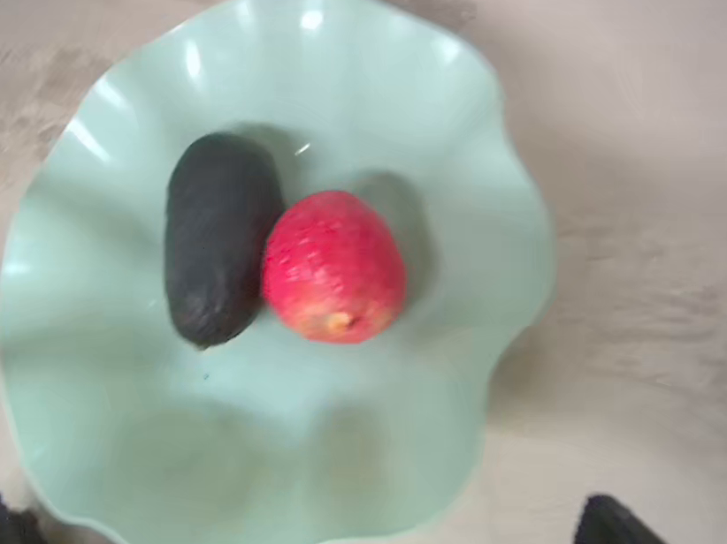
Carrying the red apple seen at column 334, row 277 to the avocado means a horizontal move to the left in the frame.
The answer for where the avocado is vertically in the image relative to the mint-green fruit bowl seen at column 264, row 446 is up.
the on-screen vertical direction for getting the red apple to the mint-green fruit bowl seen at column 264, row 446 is down
